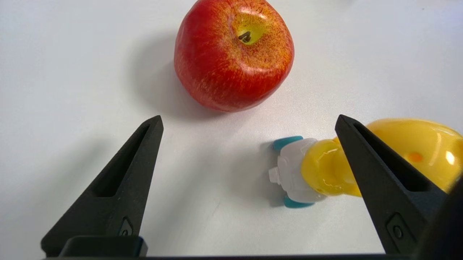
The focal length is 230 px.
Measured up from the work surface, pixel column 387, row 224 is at 121 millimetres.
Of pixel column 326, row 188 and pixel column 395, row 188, pixel column 326, row 188 is lower.
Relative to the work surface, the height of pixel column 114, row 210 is 108 millimetres.
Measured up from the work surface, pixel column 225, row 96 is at 51 millimetres.
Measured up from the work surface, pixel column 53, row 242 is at 113 millimetres.
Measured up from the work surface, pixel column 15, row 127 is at 0 millimetres.
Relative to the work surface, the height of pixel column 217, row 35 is 71 millimetres.
